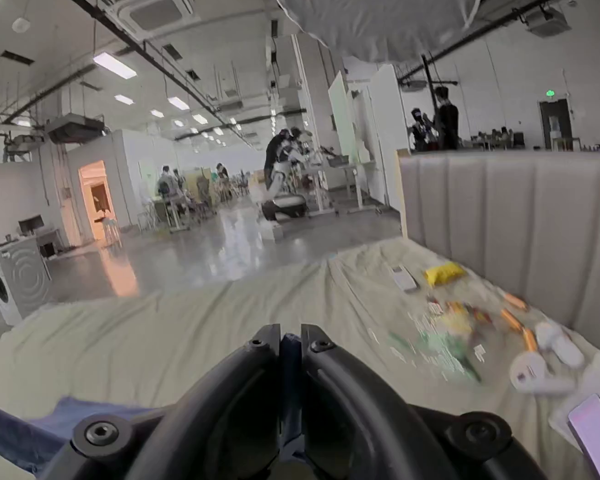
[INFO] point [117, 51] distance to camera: 308.8 centimeters.
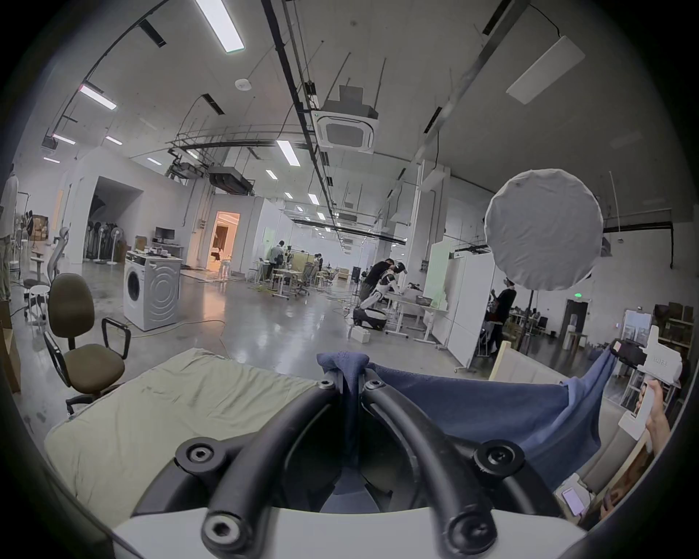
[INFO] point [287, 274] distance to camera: 598.2 centimeters.
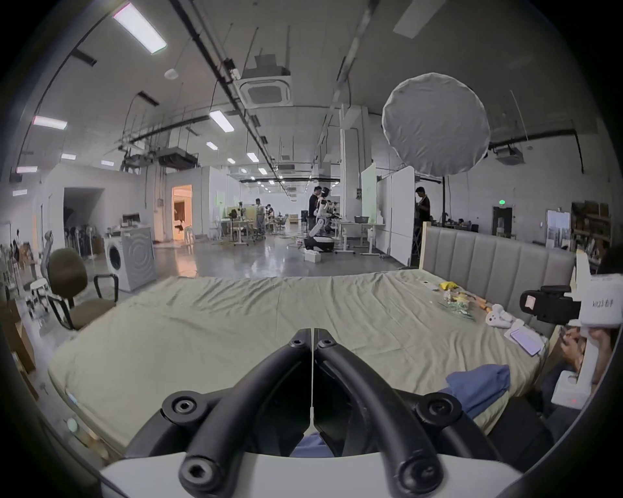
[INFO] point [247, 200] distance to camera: 705.2 centimeters.
